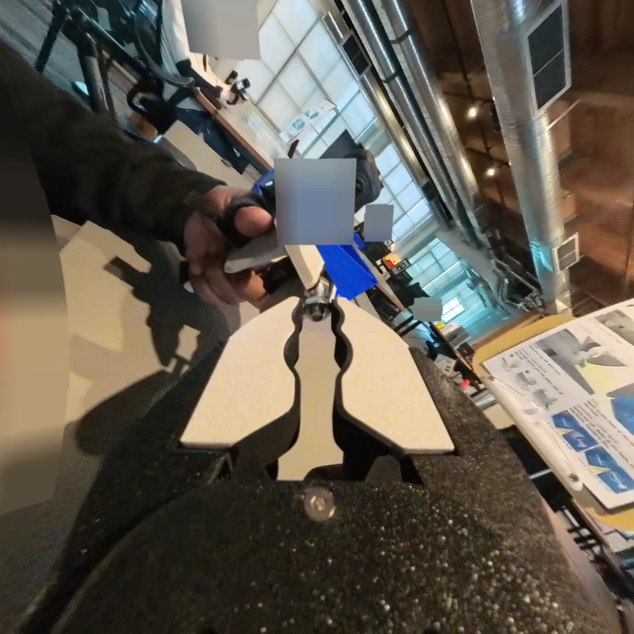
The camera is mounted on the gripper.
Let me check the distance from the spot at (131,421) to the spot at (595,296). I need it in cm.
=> 671.7 centimetres
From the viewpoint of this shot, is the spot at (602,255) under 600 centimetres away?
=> Yes
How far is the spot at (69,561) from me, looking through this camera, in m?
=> 0.045 metres
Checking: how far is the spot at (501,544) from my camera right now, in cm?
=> 4.4 centimetres
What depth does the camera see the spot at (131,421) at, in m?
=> 0.153 metres
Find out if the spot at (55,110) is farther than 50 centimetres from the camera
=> No
